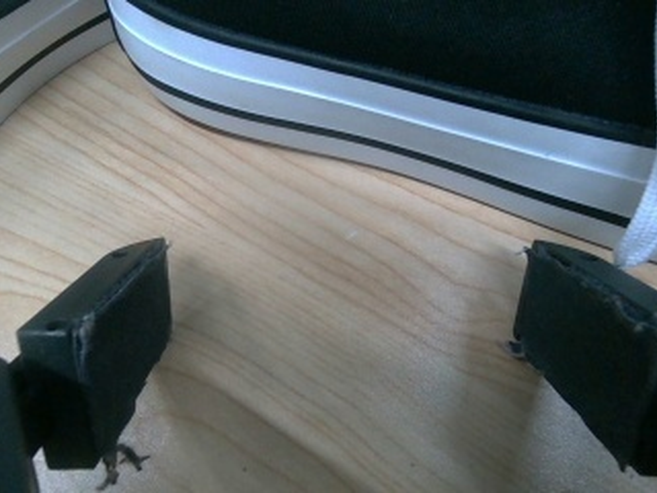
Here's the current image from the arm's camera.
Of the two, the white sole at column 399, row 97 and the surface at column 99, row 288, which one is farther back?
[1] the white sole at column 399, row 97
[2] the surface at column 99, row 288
1
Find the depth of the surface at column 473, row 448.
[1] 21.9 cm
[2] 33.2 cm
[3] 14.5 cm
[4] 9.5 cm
4
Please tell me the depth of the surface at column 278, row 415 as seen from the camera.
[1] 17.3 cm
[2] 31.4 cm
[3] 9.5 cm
3
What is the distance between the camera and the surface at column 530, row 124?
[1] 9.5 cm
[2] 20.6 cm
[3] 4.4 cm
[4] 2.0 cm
1
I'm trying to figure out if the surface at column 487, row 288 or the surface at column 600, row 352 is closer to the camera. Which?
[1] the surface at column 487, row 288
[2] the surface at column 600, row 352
2
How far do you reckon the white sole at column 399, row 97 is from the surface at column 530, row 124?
2.8 cm.
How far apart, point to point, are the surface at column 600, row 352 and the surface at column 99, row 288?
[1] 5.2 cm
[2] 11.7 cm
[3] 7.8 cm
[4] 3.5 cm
3
